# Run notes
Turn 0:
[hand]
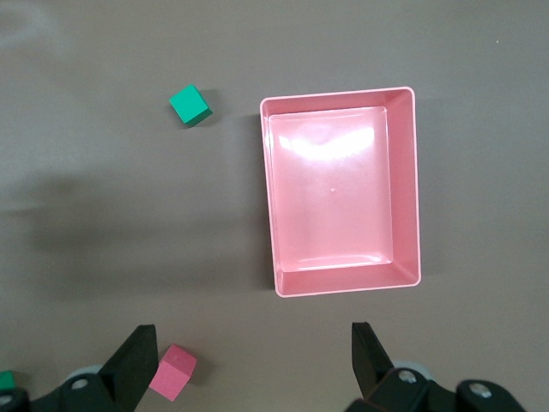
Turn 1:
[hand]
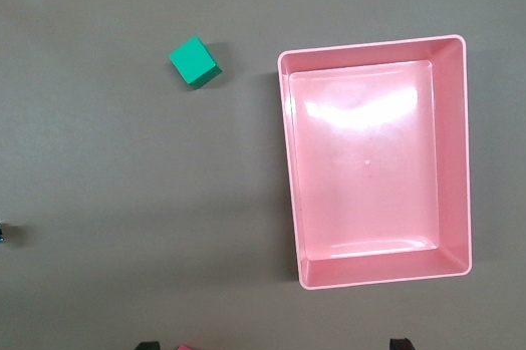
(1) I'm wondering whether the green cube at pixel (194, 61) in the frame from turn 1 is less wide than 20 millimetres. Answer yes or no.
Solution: No
